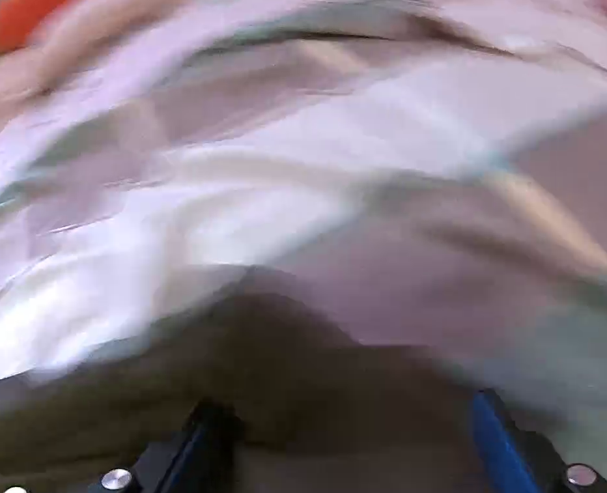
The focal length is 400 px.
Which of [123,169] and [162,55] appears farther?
[162,55]

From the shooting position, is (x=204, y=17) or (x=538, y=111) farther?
(x=204, y=17)

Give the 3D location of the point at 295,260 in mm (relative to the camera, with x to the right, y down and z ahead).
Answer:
(-5, 8, 229)

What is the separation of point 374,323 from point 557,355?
95mm

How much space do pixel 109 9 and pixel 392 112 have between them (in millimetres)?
633

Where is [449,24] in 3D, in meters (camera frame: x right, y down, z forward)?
(0.142, -0.238, 0.355)

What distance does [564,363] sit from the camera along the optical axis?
0.159 metres

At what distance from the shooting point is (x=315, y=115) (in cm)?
30.9

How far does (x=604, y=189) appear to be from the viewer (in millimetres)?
209

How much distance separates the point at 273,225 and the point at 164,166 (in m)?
0.127

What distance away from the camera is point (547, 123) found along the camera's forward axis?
253mm

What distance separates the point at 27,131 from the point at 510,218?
660 mm

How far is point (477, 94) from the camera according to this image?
11.27 inches

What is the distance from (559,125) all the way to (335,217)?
187 mm

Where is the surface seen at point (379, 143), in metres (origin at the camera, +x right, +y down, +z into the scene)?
(0.052, -0.073, 0.273)

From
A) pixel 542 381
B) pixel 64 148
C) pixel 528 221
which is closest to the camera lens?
pixel 542 381

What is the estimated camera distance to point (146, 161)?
32.5 centimetres

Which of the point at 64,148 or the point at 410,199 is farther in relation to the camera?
the point at 64,148

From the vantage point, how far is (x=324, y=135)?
0.291 metres

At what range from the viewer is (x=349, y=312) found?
20.2cm

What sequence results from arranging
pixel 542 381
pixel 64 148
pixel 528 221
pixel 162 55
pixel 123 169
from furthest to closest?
pixel 162 55
pixel 64 148
pixel 123 169
pixel 528 221
pixel 542 381

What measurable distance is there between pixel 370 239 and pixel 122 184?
21.9 centimetres

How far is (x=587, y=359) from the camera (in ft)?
0.512
